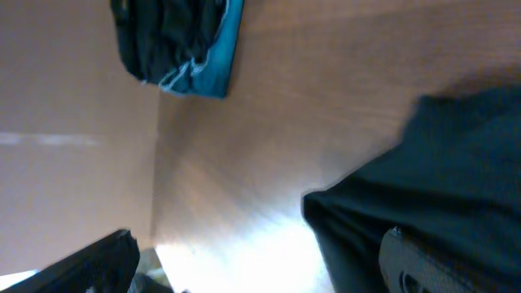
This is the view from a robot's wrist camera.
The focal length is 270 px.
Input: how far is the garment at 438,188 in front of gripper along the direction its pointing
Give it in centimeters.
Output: Only counting the approach direction, the garment at 438,188 is forward of the fingertip plane by 9.1 centimeters.
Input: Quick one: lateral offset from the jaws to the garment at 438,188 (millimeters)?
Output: Lining my fingers up with the garment at 438,188 takes a sideways move of 132 millimeters right.
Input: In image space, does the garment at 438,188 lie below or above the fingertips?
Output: In the image, the garment at 438,188 is above the fingertips.
